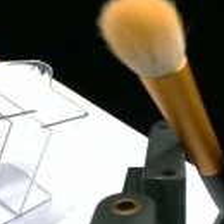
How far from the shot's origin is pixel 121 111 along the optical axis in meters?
0.984

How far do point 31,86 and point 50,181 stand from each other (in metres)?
0.091

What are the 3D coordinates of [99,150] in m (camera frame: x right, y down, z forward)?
(-0.013, 0.043, 0.426)

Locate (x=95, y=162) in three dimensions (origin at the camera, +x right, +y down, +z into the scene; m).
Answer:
(-0.016, 0.054, 0.402)

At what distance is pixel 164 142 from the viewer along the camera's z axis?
9.2 centimetres

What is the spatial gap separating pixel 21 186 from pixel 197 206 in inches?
7.87

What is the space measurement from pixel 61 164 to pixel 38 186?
0.051m

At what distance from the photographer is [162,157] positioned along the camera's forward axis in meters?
0.084

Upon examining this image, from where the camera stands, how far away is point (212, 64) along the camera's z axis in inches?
31.45

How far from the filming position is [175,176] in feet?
0.246

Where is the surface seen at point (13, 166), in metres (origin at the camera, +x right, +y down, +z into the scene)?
(-0.061, 0.035, 0.252)

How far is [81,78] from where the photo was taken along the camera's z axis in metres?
1.052

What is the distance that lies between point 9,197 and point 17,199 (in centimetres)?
1.2

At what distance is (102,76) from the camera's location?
1010 millimetres

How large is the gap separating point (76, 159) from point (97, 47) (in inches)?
25.55

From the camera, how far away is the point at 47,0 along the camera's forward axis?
1093mm

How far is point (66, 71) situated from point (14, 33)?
22.6 cm

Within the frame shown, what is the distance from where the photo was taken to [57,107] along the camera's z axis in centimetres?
30.5

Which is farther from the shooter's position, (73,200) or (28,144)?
(73,200)
